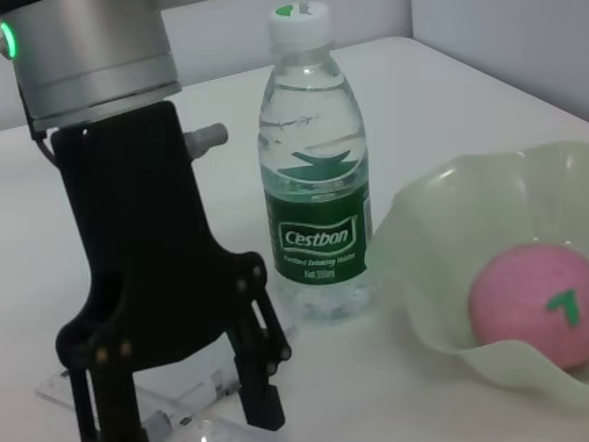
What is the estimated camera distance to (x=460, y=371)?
43.2 cm

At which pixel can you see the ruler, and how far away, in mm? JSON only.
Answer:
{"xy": [222, 438], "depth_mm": 406}

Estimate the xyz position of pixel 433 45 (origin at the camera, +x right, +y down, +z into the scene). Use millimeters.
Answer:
(147, -187, 877)

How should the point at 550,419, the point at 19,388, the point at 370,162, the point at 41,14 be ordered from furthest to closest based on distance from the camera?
the point at 370,162 → the point at 19,388 → the point at 550,419 → the point at 41,14

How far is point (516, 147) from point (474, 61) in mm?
201

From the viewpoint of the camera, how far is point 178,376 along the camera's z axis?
0.451m

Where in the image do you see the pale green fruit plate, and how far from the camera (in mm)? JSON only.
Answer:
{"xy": [430, 240], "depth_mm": 481}

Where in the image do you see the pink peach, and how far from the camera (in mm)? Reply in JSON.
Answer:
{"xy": [539, 306], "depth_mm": 395}

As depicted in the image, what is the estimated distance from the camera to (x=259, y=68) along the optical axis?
879mm

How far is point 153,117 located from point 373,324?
0.745 ft

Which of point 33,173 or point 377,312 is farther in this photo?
point 33,173

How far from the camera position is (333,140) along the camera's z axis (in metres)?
0.429

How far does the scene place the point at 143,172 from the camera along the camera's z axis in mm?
292

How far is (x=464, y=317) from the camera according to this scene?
452 mm

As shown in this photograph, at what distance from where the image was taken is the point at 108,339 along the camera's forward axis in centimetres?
29.5

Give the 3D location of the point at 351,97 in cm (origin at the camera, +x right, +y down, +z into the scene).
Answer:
(3.0, -6.6, 43.6)

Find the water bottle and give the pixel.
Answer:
[314,182]

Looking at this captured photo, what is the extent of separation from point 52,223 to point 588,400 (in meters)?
0.408

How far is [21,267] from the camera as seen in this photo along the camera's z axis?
1.863 feet

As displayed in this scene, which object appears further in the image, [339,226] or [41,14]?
[339,226]

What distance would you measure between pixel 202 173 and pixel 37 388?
0.850 ft
